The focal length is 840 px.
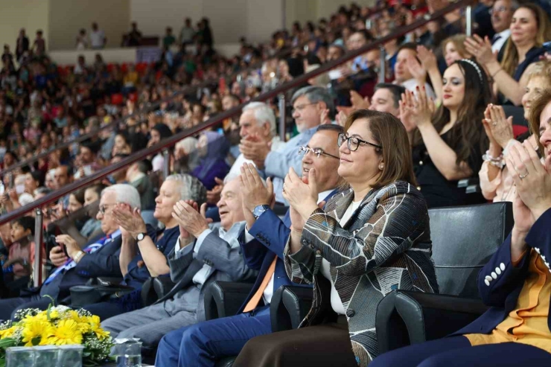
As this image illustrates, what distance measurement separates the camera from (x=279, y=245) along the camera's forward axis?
2775 millimetres

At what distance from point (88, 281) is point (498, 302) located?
2.62 meters

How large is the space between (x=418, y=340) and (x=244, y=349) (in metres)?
0.55

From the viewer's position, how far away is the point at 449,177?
144 inches

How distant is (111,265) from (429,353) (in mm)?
2483

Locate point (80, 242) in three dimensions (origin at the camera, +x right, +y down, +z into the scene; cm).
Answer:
(-103, 31, 444)

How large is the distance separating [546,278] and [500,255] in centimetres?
12

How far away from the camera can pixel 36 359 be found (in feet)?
7.74

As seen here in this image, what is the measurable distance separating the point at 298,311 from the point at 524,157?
965mm

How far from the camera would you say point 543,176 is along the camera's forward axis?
6.38 ft

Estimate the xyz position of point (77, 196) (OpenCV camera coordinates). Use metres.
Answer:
(-1.10, 0.07, 4.68)

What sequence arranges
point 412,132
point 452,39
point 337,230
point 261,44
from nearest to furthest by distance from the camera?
point 337,230 → point 412,132 → point 452,39 → point 261,44

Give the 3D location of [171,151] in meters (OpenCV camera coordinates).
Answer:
(-0.60, -0.18, 4.84)

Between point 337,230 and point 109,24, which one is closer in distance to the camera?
point 337,230

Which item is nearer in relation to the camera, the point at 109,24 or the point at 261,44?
the point at 261,44

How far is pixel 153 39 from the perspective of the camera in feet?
52.3

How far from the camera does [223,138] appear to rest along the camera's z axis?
482 centimetres

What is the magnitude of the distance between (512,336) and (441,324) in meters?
0.21

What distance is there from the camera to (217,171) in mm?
4613

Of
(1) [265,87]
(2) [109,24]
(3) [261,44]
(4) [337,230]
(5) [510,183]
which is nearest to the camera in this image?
(4) [337,230]

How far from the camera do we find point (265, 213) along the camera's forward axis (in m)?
2.84

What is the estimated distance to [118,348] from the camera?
2594 millimetres

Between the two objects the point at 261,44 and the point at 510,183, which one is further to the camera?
the point at 261,44
